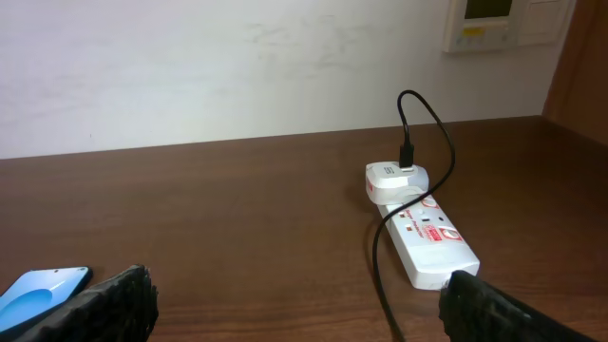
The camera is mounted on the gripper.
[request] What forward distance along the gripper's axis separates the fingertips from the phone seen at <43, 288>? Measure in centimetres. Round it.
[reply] 15cm or so.
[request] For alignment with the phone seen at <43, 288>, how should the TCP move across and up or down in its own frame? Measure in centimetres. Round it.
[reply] You'd move 26cm left and 16cm down.
